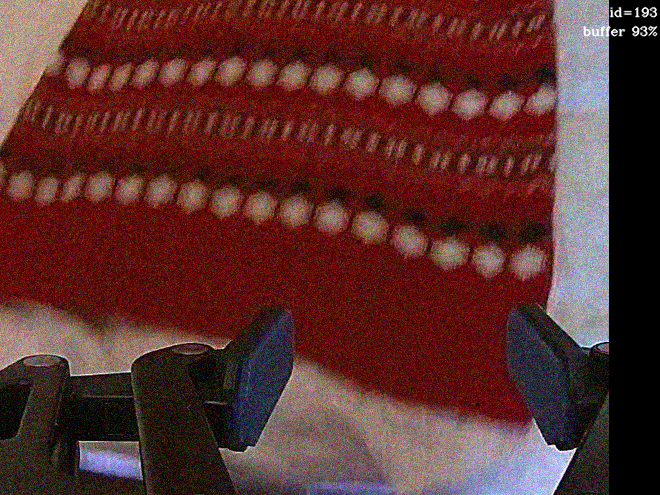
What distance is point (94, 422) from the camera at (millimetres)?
89 mm

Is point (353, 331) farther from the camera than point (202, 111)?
no

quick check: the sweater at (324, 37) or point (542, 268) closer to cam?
point (542, 268)

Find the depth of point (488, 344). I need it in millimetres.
367 mm

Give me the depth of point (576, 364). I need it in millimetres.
95 mm

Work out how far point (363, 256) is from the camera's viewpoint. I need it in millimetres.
396 mm

